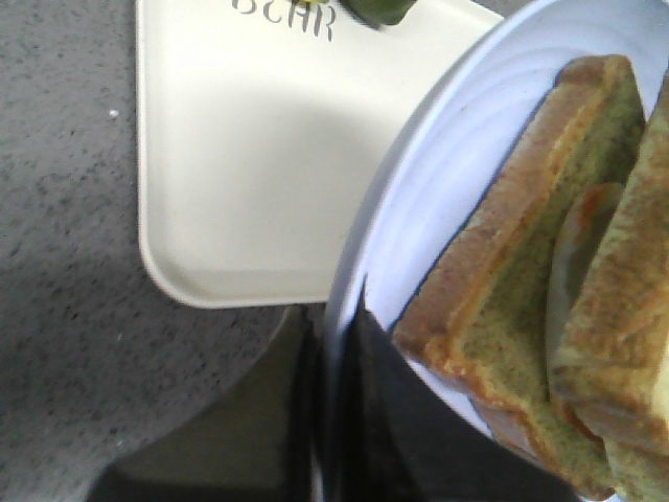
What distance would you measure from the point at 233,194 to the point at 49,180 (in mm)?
89

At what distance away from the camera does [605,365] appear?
125 millimetres

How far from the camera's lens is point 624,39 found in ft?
0.612

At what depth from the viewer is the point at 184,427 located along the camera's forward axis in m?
0.071

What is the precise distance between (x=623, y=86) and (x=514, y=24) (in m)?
0.056

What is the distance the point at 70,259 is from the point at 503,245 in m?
0.182

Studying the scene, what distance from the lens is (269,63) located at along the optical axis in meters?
0.329

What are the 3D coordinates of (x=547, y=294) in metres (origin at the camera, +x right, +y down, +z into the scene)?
(0.066, 0.021, 0.161)

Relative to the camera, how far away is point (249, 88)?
314 mm

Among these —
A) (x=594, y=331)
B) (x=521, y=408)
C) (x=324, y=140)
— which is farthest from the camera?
(x=324, y=140)

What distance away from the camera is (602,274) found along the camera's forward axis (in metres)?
0.137

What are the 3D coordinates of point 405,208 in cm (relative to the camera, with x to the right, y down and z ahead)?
(2.0, -0.6, 15.0)

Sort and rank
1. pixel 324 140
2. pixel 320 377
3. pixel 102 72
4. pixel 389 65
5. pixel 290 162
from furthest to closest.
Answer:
1. pixel 389 65
2. pixel 324 140
3. pixel 290 162
4. pixel 102 72
5. pixel 320 377

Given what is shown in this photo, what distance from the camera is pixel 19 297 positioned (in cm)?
21.0

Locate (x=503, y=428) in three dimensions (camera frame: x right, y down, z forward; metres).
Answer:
(0.054, 0.064, 0.166)

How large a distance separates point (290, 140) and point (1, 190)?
15.8 cm

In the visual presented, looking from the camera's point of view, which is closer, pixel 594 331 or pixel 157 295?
pixel 594 331

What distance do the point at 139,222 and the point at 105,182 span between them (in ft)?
0.095

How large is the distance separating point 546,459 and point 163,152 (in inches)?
8.60

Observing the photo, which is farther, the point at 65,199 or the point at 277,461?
the point at 65,199

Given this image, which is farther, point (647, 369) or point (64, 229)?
point (64, 229)

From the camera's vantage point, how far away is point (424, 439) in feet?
0.230

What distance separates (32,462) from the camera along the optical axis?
200mm
